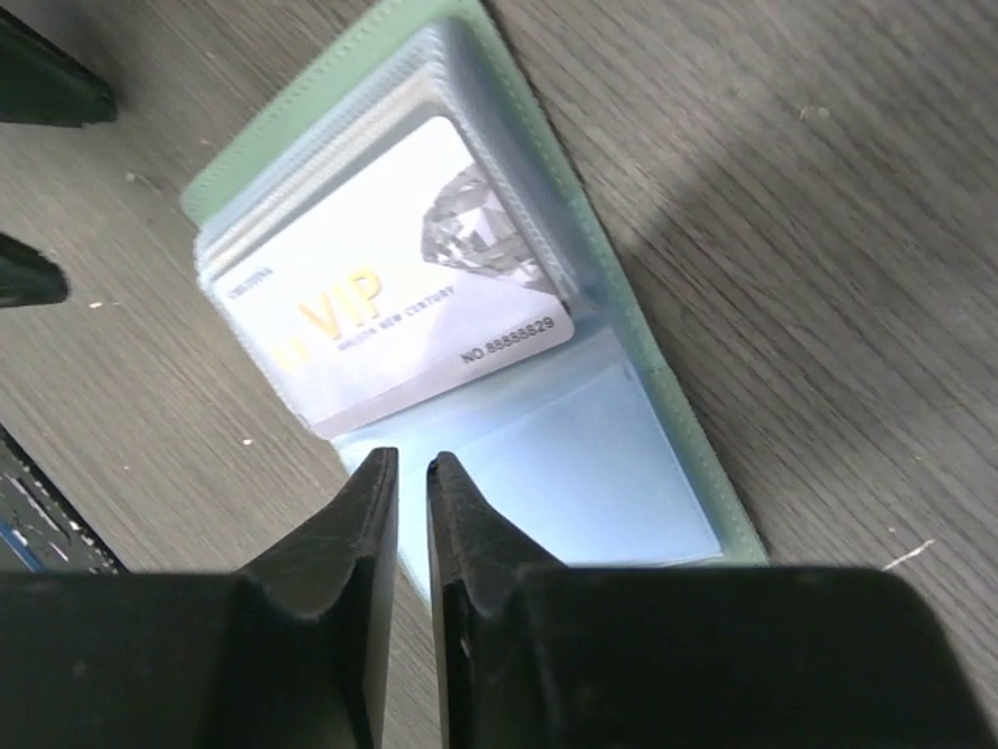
Tell me if the white credit card would slide into a 2 cm opening without touching the sides. Write 1 for yes and 0 for no.
Answer: 0
